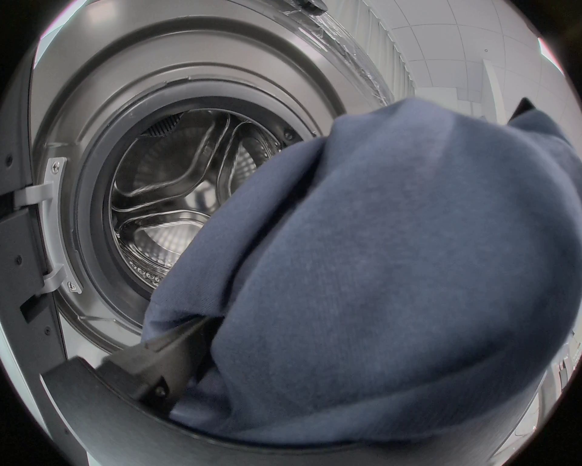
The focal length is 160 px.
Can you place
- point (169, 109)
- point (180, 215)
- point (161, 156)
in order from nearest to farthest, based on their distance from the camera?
point (169, 109) → point (161, 156) → point (180, 215)

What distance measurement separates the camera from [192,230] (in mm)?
395

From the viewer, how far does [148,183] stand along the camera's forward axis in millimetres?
289

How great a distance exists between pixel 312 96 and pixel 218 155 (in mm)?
296

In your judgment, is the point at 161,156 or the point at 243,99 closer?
the point at 243,99

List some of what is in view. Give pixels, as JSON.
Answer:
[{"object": "fabric", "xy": [394, 272]}]

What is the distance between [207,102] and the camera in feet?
0.375

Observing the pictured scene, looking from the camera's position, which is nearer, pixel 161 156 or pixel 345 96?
pixel 345 96

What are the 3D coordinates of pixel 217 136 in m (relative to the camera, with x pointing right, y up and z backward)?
(-0.191, 0.253, -0.351)

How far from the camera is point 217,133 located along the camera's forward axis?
1.149ft

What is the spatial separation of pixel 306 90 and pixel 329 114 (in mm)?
48

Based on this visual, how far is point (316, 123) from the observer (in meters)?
0.180

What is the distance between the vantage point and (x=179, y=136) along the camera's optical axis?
30.2 centimetres

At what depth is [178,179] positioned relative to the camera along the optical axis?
32.3cm

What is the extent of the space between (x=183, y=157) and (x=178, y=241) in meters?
0.220

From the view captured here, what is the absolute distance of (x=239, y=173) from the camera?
418mm

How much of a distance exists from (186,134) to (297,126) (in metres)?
0.332

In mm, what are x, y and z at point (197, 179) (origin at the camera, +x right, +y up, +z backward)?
(-231, 134, -347)
